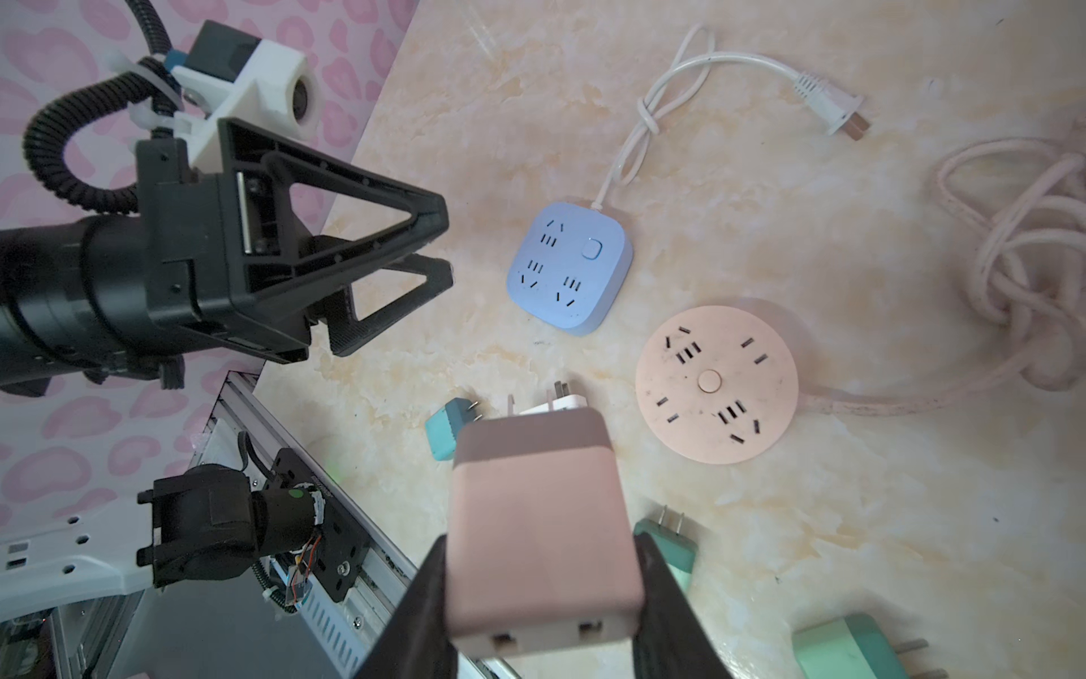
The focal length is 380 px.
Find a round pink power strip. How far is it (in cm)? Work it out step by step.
Position in the image: (718, 380)
Edge pixels: (661, 440), (772, 329)
Apparent size = sqrt((772 - 661)**2 + (440 - 329)**2) = 157 px
True size ~ 9.9 cm
Depth = focal length * true size / apparent size = 380 * 9.9 / 157 = 24.0 cm
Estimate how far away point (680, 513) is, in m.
0.275
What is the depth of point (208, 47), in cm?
15.9
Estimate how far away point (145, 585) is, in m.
0.296
